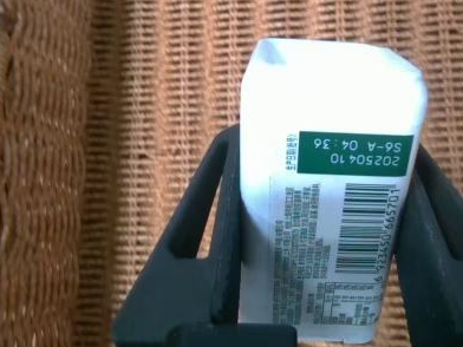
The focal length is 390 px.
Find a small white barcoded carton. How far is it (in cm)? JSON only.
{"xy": [332, 105], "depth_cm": 8.9}
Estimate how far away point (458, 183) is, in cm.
19.6
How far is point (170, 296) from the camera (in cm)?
7.6
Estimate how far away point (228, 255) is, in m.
0.09
